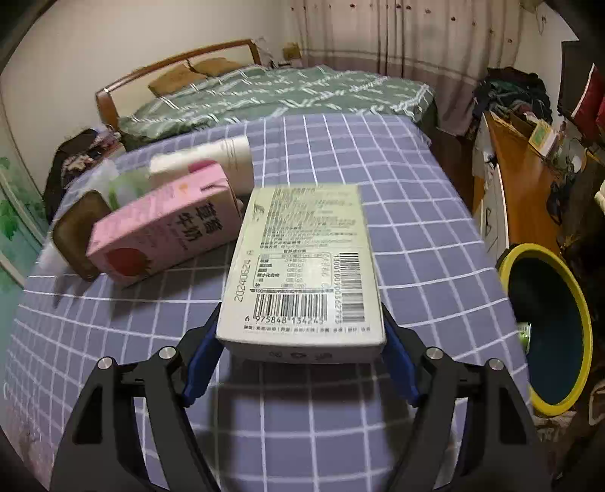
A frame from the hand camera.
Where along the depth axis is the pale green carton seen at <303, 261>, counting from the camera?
Approx. 4.5 inches.
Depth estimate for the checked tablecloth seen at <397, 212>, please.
Approx. 7.1 inches.
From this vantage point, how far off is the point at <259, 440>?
Approx. 3.4 inches.
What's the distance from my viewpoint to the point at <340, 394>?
Approx. 4.0 inches.
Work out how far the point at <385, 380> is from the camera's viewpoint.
Approx. 4.0 inches.
